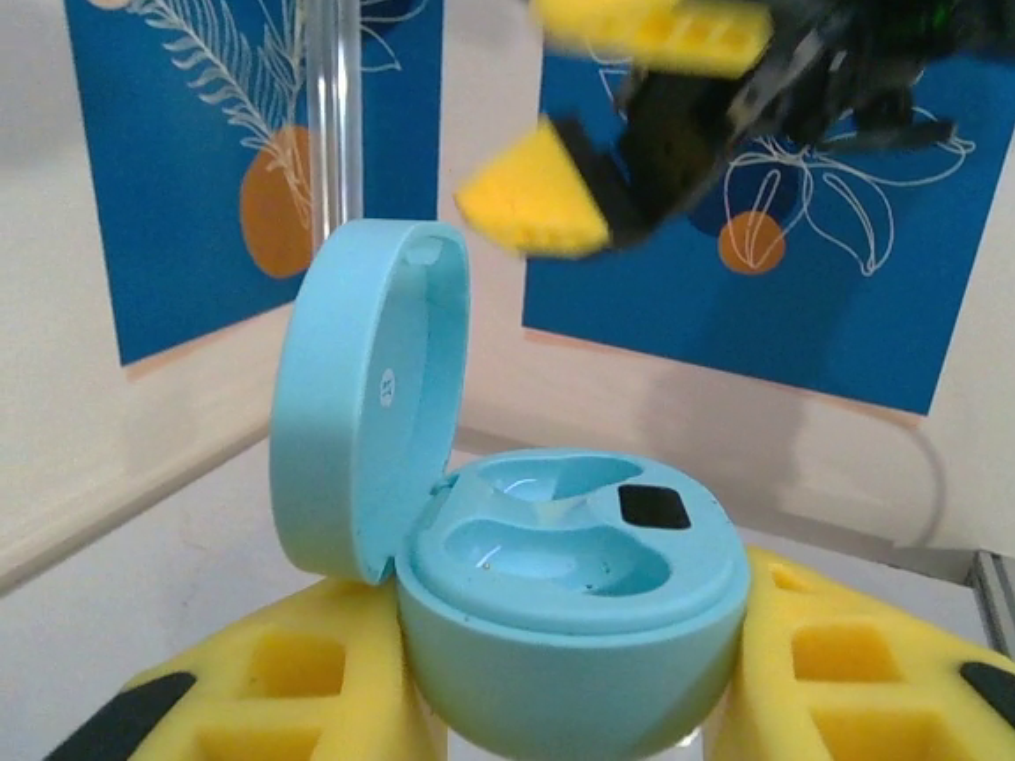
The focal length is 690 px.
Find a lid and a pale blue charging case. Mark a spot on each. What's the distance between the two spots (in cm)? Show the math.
Lid: pixel (362, 303), depth ≈ 6.5 cm
Pale blue charging case: pixel (538, 645), depth ≈ 6.1 cm
Gap in the image plane ≈ 3.5 cm
Depth gap = 6.5 - 6.1 = 0.4 cm
Straight-line distance = sqrt(gap in the image plane^2 + depth gap^2) = sqrt(3.5^2 + 0.4^2) = 3.5 cm
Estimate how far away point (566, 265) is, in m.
0.733
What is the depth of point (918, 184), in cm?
59.4
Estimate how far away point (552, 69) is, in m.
0.677
